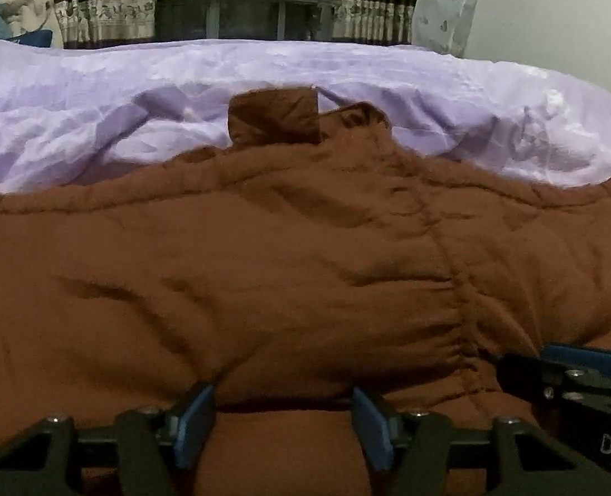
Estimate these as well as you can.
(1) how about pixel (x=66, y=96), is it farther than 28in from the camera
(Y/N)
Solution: N
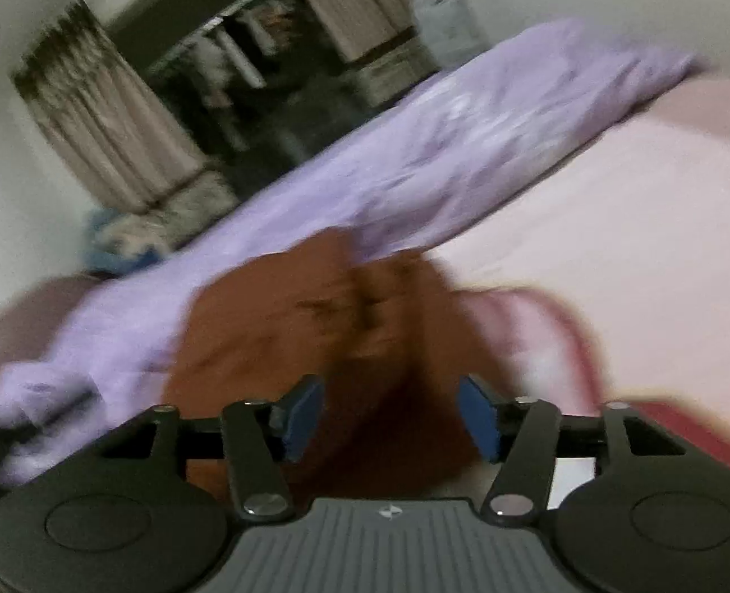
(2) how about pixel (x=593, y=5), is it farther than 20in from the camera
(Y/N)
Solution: Y
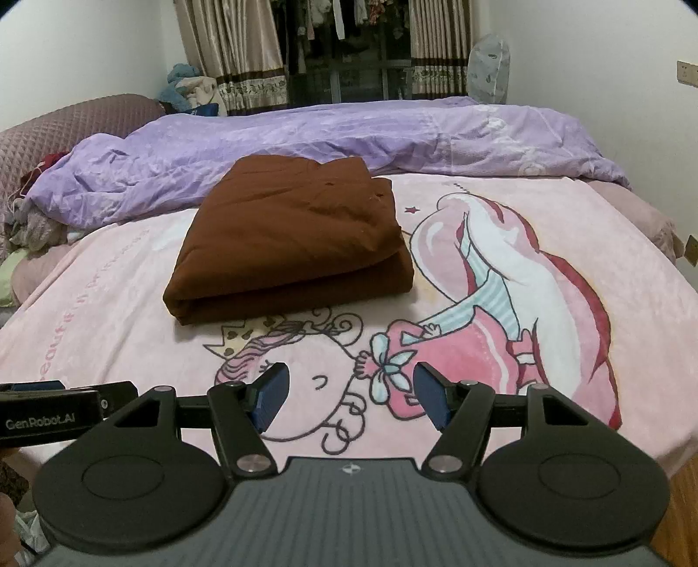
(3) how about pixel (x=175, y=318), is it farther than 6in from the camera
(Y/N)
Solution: Y
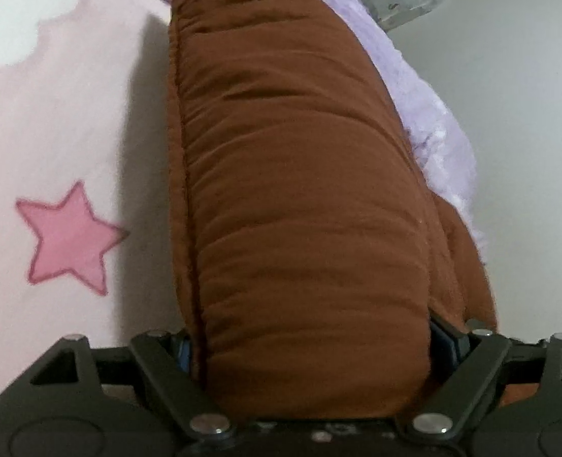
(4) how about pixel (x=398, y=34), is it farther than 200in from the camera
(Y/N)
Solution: N
